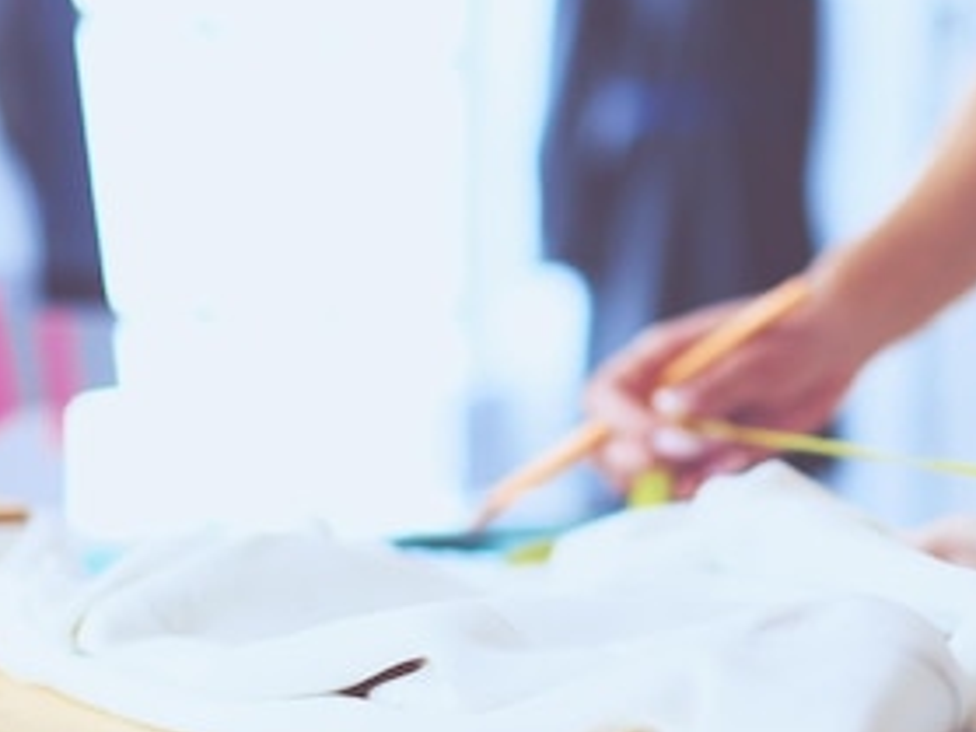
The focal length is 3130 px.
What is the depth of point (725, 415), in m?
1.475
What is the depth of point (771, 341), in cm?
148.0
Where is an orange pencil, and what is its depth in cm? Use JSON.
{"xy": [666, 380], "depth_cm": 146.2}
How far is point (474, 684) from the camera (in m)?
0.948
